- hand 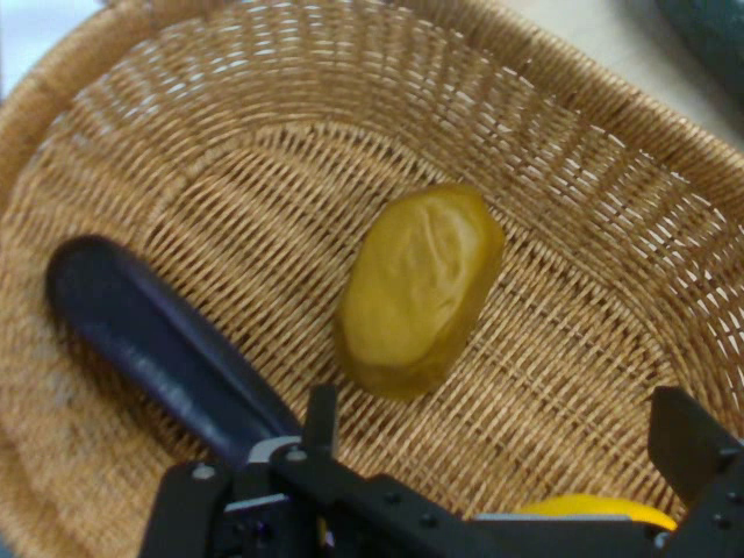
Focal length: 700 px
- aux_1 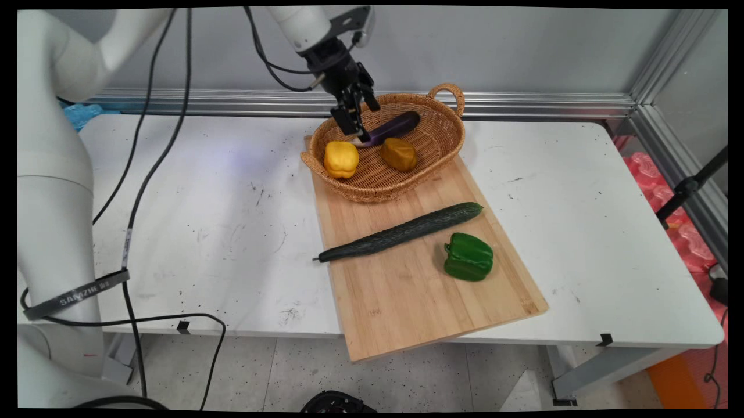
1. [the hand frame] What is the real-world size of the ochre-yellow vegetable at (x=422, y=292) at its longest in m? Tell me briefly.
I'd guess 0.091 metres.
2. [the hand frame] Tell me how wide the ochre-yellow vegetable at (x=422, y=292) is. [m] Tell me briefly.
About 0.054 metres across.
